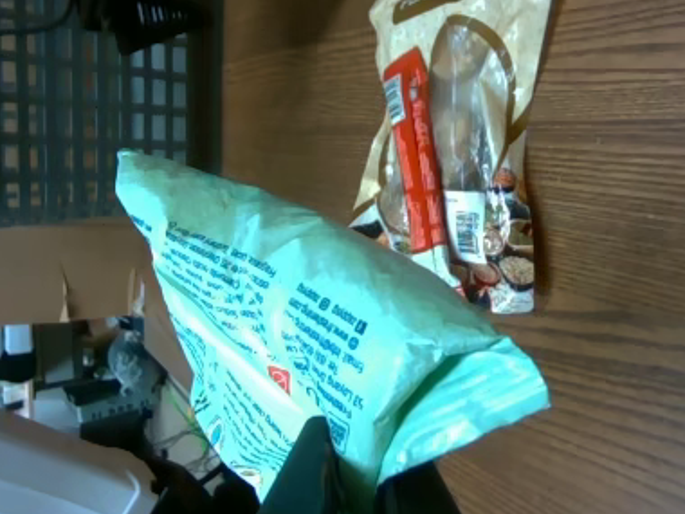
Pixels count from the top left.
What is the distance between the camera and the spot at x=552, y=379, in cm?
31.1
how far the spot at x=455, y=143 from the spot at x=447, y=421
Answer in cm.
25.4
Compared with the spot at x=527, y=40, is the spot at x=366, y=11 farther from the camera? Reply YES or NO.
YES
